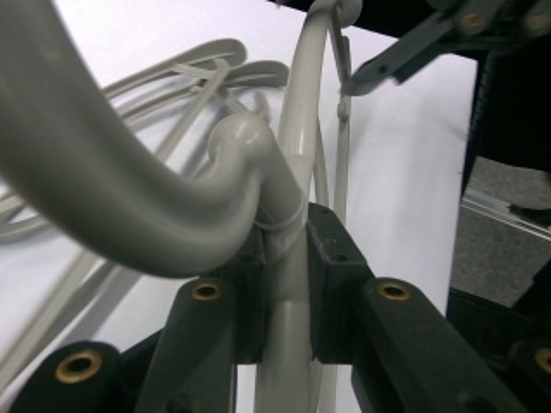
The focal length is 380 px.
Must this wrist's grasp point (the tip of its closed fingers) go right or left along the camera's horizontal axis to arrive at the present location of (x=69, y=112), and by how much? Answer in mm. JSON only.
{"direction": "left", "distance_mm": 20}

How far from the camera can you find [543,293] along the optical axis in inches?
16.87

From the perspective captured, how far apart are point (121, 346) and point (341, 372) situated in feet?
0.397

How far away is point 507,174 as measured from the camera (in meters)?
1.390

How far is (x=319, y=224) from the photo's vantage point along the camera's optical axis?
0.310 ft

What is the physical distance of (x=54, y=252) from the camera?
8.74 inches

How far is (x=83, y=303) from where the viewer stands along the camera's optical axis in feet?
0.671

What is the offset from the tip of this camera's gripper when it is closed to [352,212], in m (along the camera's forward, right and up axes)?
(0.171, 0.056, 0.003)

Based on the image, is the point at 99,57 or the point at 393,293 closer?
the point at 393,293

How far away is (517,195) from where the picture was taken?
4.376 feet

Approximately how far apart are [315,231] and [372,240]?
191mm

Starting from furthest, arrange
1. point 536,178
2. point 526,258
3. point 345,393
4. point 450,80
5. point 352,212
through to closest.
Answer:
point 536,178
point 526,258
point 450,80
point 352,212
point 345,393

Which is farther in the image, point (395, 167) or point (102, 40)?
point (102, 40)

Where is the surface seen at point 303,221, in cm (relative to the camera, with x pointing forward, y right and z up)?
(9.6, 0.7, -0.4)

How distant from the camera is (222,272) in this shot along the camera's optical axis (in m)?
0.078

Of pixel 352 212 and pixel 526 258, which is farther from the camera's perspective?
pixel 526 258

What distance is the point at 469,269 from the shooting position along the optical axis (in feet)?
3.648

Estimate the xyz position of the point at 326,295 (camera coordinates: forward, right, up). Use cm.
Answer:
(7.7, 1.0, -1.8)

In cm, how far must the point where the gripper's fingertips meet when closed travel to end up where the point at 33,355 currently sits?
16.0

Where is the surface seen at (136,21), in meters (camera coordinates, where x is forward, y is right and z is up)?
(0.404, -0.155, 0.207)

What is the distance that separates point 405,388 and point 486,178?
58.94 inches

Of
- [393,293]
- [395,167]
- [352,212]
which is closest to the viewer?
[393,293]

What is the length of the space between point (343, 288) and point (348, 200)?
220mm

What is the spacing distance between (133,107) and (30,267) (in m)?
0.163

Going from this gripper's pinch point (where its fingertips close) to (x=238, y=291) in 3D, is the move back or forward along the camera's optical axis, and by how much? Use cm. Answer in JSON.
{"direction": "back", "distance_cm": 3.6}

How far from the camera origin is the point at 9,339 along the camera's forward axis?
0.613 ft

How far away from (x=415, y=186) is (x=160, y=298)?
218 millimetres
